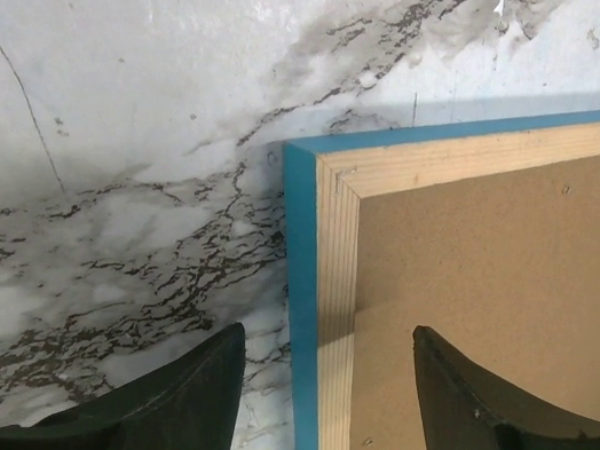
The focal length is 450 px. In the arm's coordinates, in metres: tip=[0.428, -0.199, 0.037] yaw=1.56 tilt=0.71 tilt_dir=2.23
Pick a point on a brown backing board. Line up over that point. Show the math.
Brown backing board: at (552, 270)
Where the gripper would land: (327, 335)
Offset right in the image ≈ 0.135 m
Offset up in the image ≈ -0.014 m (measured in the arm's xy plane; from this camera angle, the point appears above the landing spot)
Image right, in the arm's axes = (cos(yaw), sin(yaw)) = (cos(1.56), sin(1.56)) = (0.011, 1.000)
Image up, in the arm's axes = (-sin(yaw), cos(yaw)) = (-1.000, 0.011)
Move = offset right × image right + offset up × image up = 0.135 × (0.011, 1.000) + (-0.014) × (-1.000, 0.011) = (0.015, 0.135) m
New position = tip + move = (0.428, -0.199) + (0.015, 0.135) = (0.443, -0.064) m
Distance to move = √(0.015² + 0.135²) = 0.136 m
Lined up already (within 0.02 m)? 0.136 ≥ 0.02, so no
